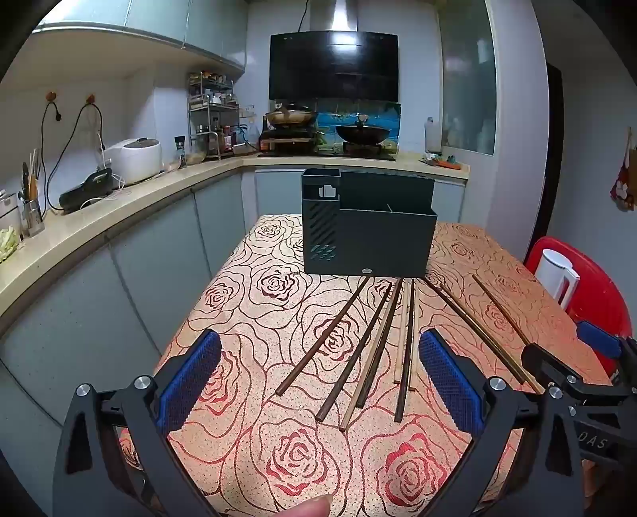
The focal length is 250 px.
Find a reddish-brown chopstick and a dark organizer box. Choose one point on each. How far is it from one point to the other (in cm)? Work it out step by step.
Reddish-brown chopstick: at (310, 352), depth ~ 26.3 cm
Dark organizer box: at (366, 223), depth ~ 35.8 cm
Gap in the image plane ~ 17.9 cm
Depth gap = 35.8 - 26.3 = 9.5 cm
Straight-line distance = sqrt(gap in the image plane**2 + depth gap**2) = sqrt(17.9**2 + 9.5**2) = 20.3 cm
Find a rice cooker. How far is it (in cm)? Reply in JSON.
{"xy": [135, 160], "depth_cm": 76.5}
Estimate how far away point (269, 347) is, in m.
0.27
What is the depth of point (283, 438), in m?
0.17
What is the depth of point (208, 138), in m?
1.23
